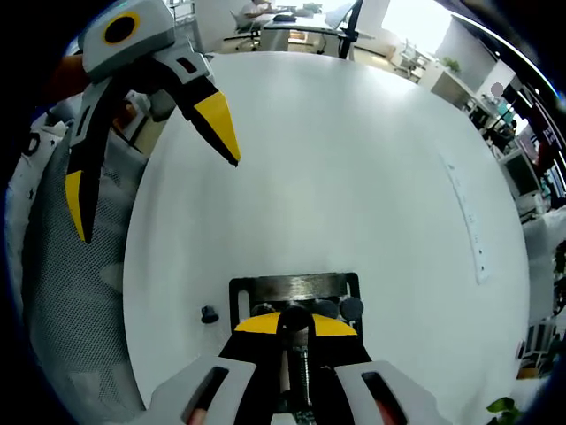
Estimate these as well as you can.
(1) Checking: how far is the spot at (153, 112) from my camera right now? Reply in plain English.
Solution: The distance from the camera to the spot at (153, 112) comes out to 74.2 cm.
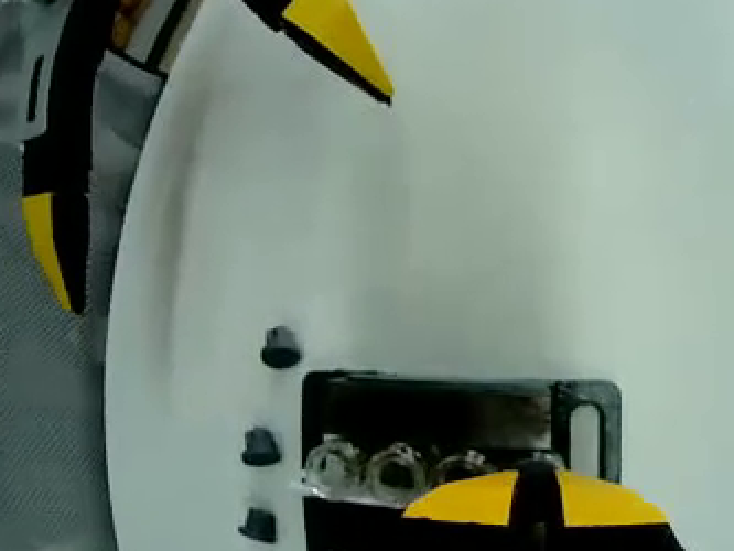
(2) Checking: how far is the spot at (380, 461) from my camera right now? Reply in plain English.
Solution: The distance from the camera to the spot at (380, 461) comes out to 14.7 cm.
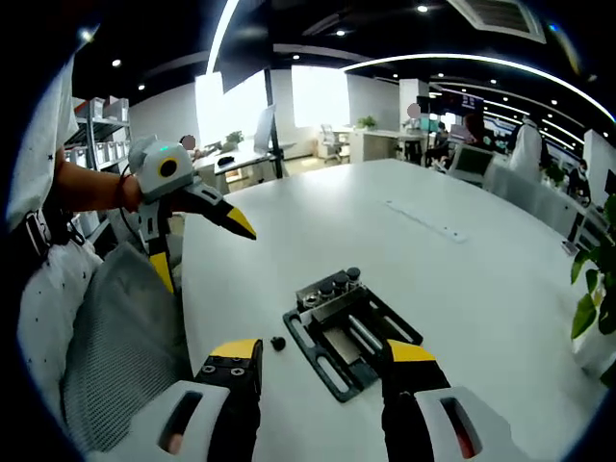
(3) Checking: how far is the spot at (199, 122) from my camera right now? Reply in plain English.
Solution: The distance from the camera to the spot at (199, 122) comes out to 319.9 cm.
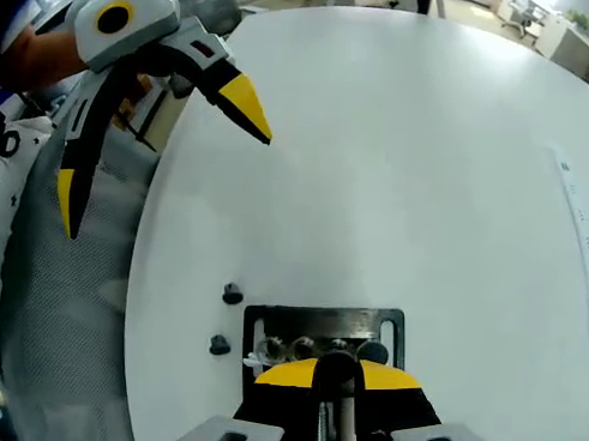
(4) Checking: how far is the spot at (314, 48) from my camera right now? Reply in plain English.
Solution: The distance from the camera to the spot at (314, 48) comes out to 37.3 cm.
